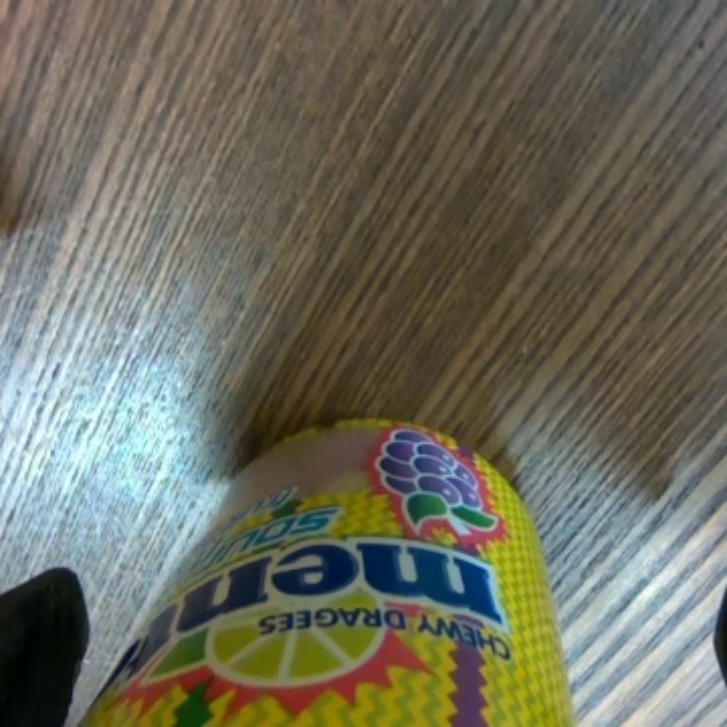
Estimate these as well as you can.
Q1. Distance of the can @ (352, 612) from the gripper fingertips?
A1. 27 mm

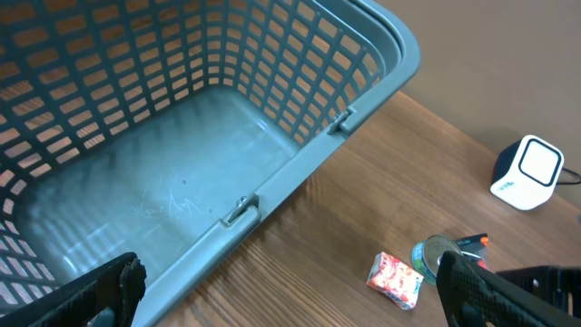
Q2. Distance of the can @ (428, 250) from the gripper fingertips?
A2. 439 mm

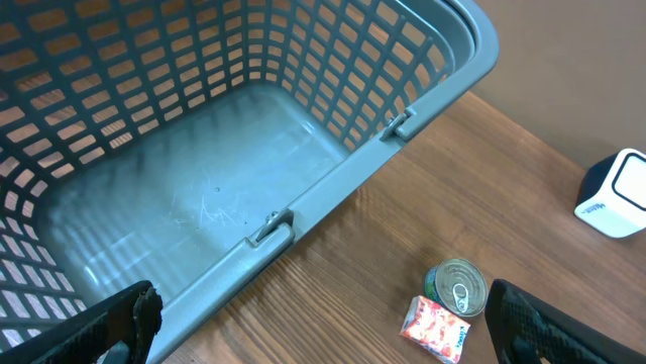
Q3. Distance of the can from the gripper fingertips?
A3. 389 mm

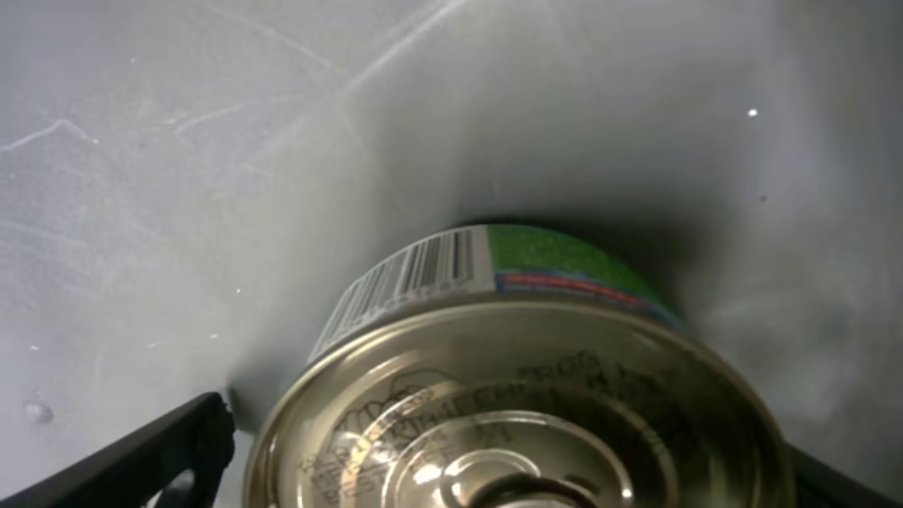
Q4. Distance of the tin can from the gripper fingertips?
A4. 41 mm

